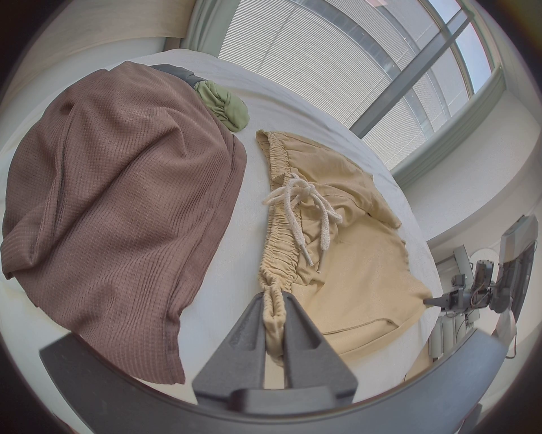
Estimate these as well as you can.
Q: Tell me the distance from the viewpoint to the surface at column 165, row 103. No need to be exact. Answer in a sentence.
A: Its depth is about 0.12 m.
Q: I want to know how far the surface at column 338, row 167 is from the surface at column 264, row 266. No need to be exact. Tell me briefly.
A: Around 0.25 m.
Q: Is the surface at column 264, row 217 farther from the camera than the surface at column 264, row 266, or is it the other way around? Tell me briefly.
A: The surface at column 264, row 217, I'd say.
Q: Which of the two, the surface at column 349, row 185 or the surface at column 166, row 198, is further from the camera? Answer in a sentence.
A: The more distant is the surface at column 349, row 185.
